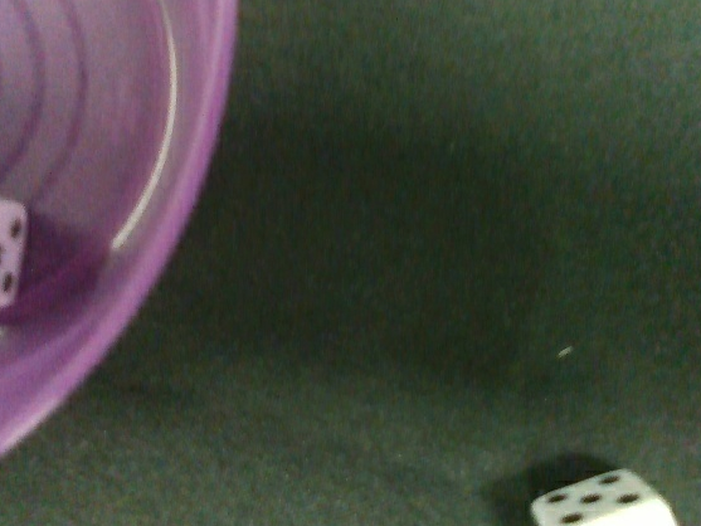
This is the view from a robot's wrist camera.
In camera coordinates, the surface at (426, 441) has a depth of 4.6 inches.
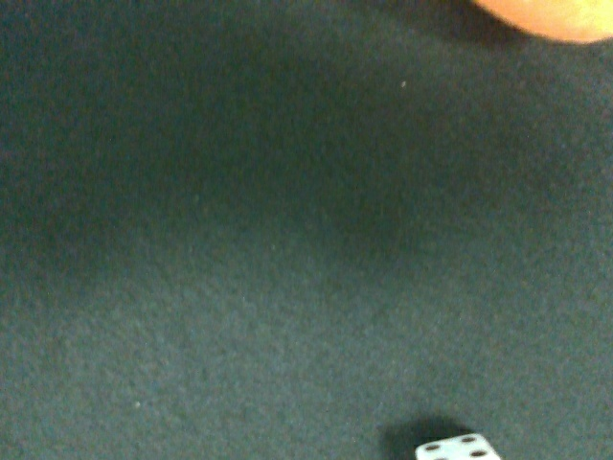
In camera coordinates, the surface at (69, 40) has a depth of 5.4 inches.
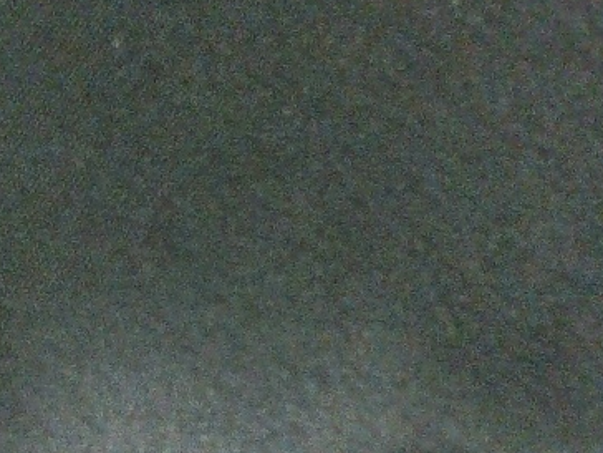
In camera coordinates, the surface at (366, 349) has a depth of 4.0 inches.
